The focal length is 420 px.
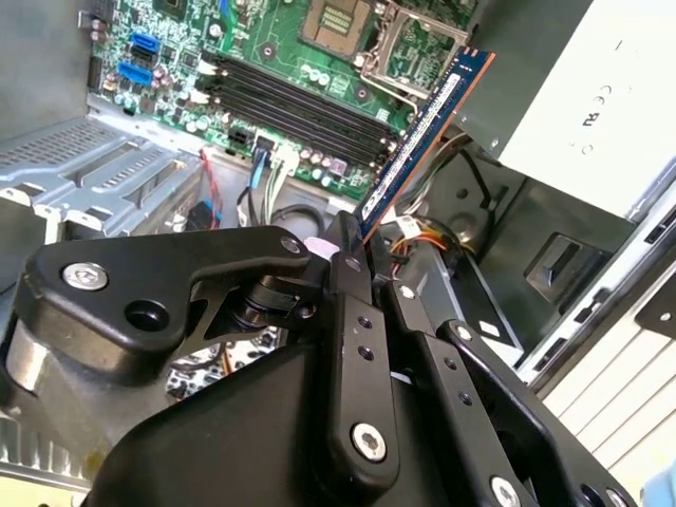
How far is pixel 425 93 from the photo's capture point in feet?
0.960

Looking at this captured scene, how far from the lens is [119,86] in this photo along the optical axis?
31.3cm

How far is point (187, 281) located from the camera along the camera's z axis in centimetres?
8.0

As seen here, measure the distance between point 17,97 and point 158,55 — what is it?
97 mm

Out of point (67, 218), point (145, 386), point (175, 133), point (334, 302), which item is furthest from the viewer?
point (175, 133)

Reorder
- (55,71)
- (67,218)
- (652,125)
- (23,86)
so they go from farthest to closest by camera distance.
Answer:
(55,71) → (23,86) → (67,218) → (652,125)

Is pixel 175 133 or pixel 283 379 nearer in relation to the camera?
pixel 283 379

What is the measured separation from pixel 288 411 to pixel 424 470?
0.082ft

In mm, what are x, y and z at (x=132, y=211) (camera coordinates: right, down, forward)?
(-121, -24, 245)

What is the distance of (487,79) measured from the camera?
24.7 cm

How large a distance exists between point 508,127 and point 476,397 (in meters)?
0.154

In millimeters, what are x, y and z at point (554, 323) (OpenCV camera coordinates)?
(126, 41, 241)

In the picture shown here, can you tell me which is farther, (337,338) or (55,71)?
(55,71)

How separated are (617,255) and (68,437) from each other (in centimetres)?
23.9

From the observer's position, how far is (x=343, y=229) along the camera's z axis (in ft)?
0.478

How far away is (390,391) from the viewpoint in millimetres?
76

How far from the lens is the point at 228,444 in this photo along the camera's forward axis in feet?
0.197

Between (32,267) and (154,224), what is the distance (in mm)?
216

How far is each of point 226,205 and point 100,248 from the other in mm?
298

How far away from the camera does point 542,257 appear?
22.2cm

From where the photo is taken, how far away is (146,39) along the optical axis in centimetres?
29.4

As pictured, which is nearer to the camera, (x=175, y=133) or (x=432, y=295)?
(x=432, y=295)

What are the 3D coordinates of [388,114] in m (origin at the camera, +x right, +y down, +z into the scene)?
(0.040, -0.107, 0.322)
